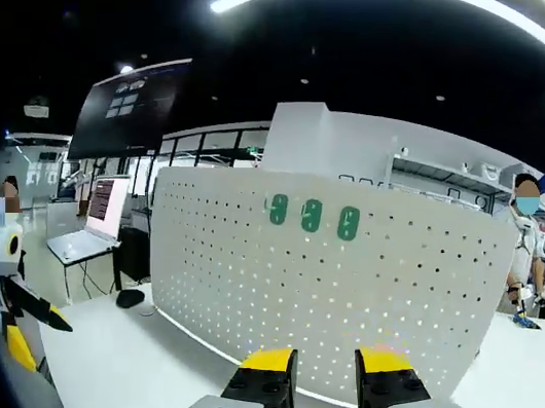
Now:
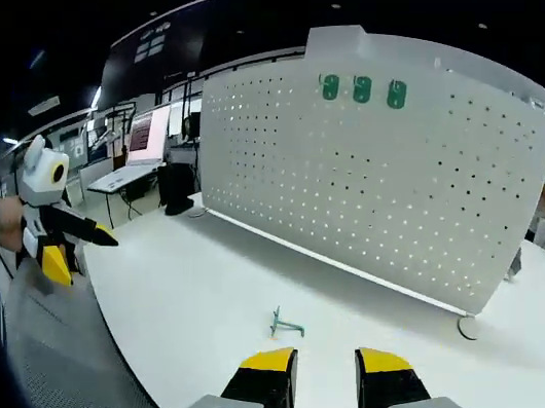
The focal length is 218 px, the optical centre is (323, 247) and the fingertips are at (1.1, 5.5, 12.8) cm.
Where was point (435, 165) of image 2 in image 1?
[391, 282]
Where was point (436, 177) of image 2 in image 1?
[392, 292]
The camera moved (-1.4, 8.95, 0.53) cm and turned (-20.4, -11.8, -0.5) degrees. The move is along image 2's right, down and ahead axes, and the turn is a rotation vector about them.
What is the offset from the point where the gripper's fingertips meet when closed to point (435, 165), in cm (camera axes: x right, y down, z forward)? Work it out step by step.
Same point in image 1: (391, 282)
Lens distortion: too large to triangulate
Depth ≈ 25.9 cm
Right of the camera ≈ 15.6 cm
Down from the camera ≈ -11.3 cm
Offset = (right, down, depth) − fingertips = (15.6, -11.3, 25.9) − (1.1, 5.5, 12.8) = (14.5, -16.8, 13.1) cm
Is that point where the fingertips would close? no
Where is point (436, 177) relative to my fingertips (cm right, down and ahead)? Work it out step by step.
Same point in image 1: (392, 292)
Lens distortion: too large to triangulate
Depth ≈ 26.5 cm
Right of the camera ≈ 15.9 cm
Down from the camera ≈ -9.8 cm
Offset = (right, down, depth) − fingertips = (15.9, -9.8, 26.5) − (1.1, 5.5, 12.8) = (14.8, -15.3, 13.7) cm
Is that point where the fingertips would close? no
